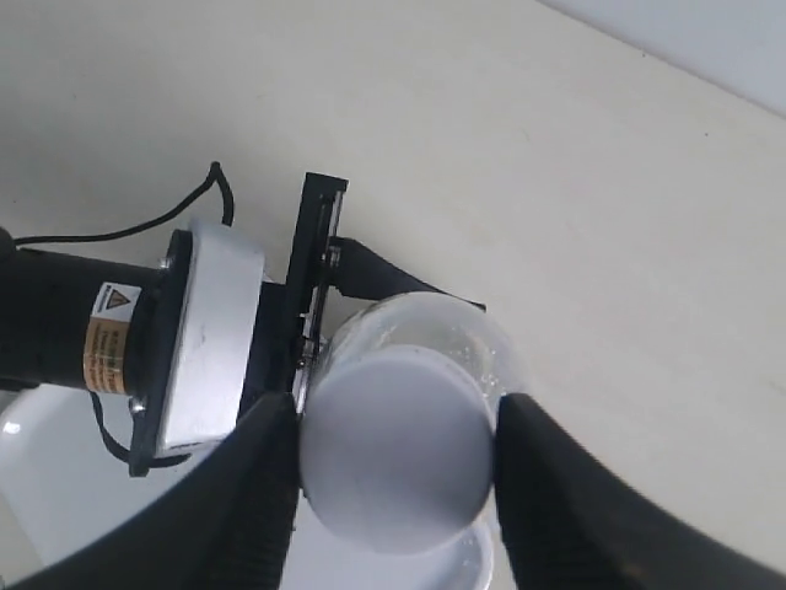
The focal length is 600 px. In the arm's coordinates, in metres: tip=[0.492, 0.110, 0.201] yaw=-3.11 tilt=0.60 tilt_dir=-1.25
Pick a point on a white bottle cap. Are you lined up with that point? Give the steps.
White bottle cap: at (396, 446)
Going straight down, the gripper lands at: (462, 418)
Offset right in the picture ≈ 0.002 m
Offset up in the picture ≈ 0.000 m
Picture right, in the arm's axes = (cos(yaw), sin(yaw)) = (cos(-3.11), sin(-3.11)) = (-1.000, -0.032)
Picture up, in the arm's axes = (-sin(yaw), cos(yaw)) = (0.032, -1.000)
Move = offset right × picture right + offset up × picture up = 0.002 × (-1.000, -0.032) + 0.000 × (0.032, -1.000) = (-0.002, 0.000) m
Goal = tip + move = (0.492, 0.110) + (-0.002, 0.000) = (0.490, 0.110) m
Distance to move = √((-0.002)² + 0.000²) = 0.002 m
Lined up (within 0.02 m)? 0.002 < 0.02, so yes
